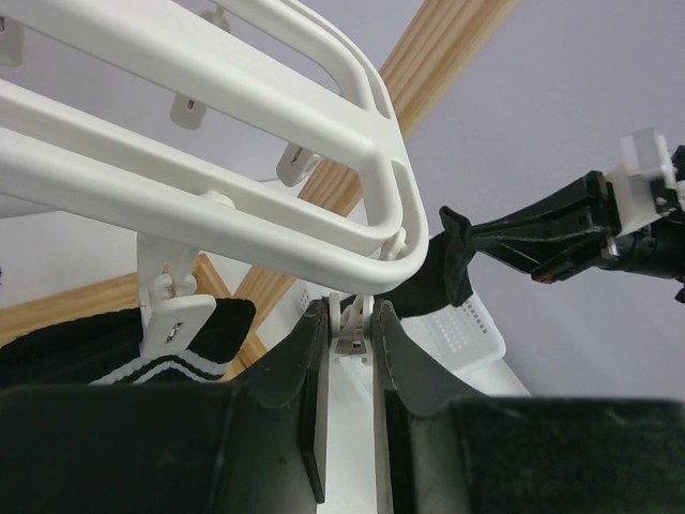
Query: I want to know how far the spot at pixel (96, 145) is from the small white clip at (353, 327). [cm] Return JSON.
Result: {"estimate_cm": 8.7}
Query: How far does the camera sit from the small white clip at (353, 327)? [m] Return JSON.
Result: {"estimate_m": 0.136}
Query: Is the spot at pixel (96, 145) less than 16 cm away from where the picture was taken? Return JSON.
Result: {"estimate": true}
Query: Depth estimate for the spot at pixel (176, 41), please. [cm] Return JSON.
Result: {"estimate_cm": 11.0}
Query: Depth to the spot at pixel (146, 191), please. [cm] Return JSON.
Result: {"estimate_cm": 8.1}
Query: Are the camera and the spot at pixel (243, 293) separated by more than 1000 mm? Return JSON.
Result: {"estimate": false}
